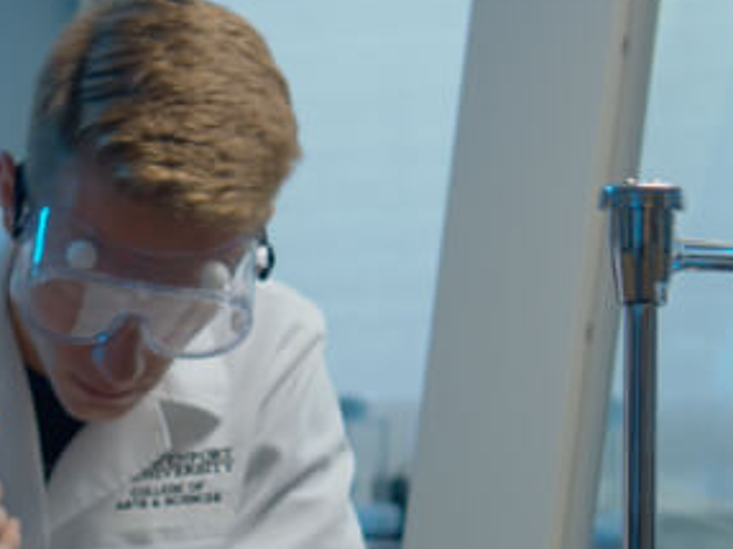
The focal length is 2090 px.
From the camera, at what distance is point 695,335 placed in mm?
3824

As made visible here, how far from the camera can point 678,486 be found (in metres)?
3.81

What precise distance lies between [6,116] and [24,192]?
3.16 metres

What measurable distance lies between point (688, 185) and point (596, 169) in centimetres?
27

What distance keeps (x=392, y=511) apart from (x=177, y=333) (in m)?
3.14

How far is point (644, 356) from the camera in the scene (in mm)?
1263

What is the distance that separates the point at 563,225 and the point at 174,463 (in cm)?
162

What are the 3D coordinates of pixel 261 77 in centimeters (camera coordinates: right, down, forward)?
(-10, -18, 193)

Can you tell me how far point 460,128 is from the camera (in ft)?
12.1

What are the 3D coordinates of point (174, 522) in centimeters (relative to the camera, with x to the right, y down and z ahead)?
(-19, 25, 209)

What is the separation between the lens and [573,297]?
361 centimetres

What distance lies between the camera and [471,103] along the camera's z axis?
3.69 metres

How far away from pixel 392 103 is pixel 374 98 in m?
0.05

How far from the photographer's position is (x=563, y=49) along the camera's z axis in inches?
144

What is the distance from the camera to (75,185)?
6.03 ft

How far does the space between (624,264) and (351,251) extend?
156 inches

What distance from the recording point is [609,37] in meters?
3.64

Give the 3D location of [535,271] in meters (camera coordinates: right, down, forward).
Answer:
(0.28, 0.00, 3.63)
